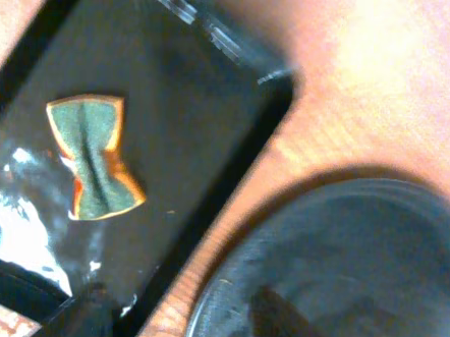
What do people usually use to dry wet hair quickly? A hair dryer
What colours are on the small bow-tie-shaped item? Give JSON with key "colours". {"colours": ["green", "orange"]}
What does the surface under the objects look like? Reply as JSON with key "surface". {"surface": "pinkish-tan, mottled"}
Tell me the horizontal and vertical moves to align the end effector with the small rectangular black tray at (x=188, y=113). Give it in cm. 0.7 centimeters right and 0.2 centimeters up
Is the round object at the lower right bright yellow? No, the round object at the lower right is dark, nearly black.
